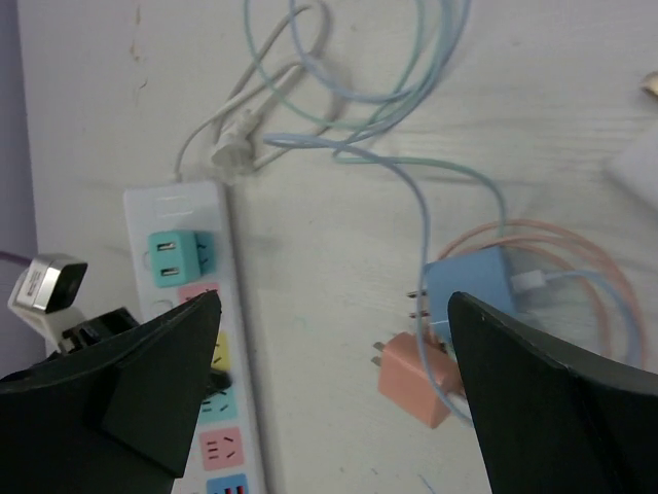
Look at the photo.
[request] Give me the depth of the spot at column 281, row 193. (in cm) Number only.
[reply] 32.2
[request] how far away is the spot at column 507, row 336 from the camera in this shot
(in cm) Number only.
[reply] 9.8
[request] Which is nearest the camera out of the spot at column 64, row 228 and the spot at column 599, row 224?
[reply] spot at column 599, row 224
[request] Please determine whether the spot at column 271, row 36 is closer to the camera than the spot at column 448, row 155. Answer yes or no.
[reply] No.
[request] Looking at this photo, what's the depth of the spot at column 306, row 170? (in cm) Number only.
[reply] 30.4
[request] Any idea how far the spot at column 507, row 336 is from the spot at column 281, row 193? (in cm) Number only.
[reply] 24.9
